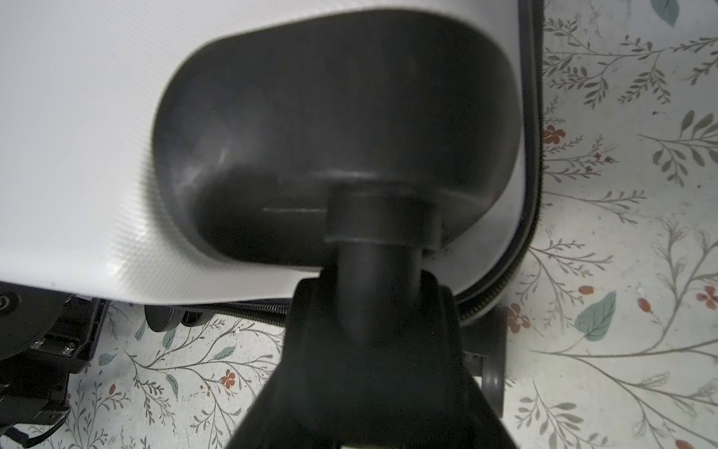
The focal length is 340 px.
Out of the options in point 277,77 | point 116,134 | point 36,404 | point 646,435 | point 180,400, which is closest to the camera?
point 277,77

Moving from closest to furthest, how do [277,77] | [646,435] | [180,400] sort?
1. [277,77]
2. [646,435]
3. [180,400]

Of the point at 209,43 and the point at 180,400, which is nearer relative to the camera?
the point at 209,43

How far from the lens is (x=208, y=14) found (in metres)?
0.08

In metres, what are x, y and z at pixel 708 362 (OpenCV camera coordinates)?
(0.200, 0.073, 0.191)

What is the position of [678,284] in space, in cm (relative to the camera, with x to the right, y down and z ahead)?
(19.5, 3.3, 19.9)

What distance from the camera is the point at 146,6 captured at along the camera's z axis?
0.09 meters

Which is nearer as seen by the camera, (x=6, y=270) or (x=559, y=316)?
(x=6, y=270)

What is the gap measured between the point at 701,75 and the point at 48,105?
13.19 inches

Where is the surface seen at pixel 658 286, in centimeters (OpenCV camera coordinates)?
(18.5, 3.5, 20.3)

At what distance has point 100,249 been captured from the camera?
8.1cm

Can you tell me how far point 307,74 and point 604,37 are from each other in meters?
0.27

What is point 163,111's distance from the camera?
2.90 inches

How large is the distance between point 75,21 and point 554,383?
28.9 cm

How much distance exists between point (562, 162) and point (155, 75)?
24.7 cm

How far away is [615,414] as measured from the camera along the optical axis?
0.681ft

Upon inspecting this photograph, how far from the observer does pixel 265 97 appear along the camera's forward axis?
0.06m

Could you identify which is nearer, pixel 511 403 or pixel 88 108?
pixel 88 108

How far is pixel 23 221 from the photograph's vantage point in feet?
0.31

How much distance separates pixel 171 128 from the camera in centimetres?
7.2

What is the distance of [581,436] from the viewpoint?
8.43 inches

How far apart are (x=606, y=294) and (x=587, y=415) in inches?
2.77
